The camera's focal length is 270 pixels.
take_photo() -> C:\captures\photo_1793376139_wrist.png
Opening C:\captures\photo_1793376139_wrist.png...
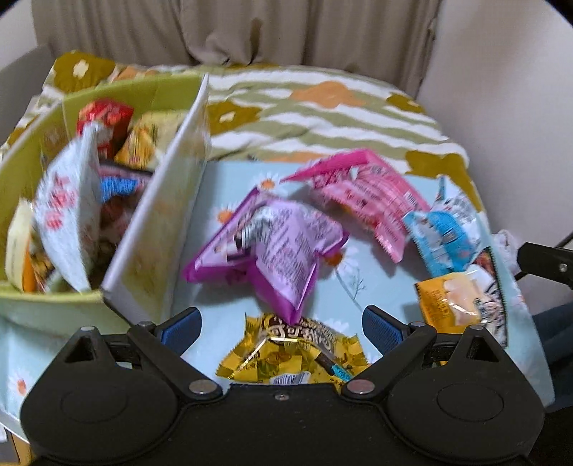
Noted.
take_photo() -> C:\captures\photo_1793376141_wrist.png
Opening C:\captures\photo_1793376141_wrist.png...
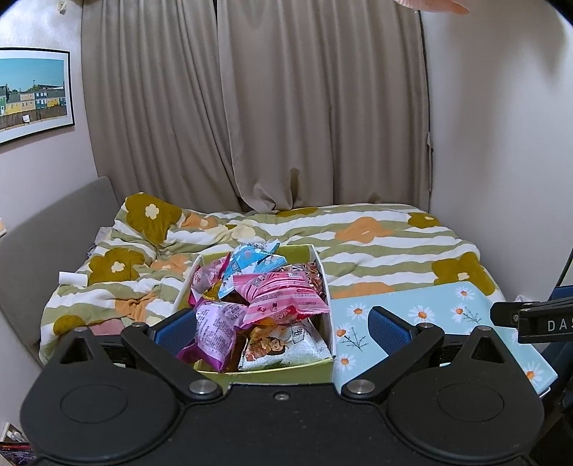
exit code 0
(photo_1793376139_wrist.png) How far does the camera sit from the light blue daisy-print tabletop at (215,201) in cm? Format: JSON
{"estimate_cm": 32.6}

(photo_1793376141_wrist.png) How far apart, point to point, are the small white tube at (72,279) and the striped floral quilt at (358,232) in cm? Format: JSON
{"estimate_cm": 130.2}

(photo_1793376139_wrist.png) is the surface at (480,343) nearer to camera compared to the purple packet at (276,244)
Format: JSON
{"estimate": true}

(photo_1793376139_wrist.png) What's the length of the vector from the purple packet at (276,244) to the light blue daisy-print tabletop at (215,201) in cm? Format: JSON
{"estimate_cm": 15.8}

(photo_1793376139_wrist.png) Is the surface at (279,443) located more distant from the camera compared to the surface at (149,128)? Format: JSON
{"estimate": false}

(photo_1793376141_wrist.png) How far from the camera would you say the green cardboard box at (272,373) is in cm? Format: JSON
{"estimate_cm": 30.3}

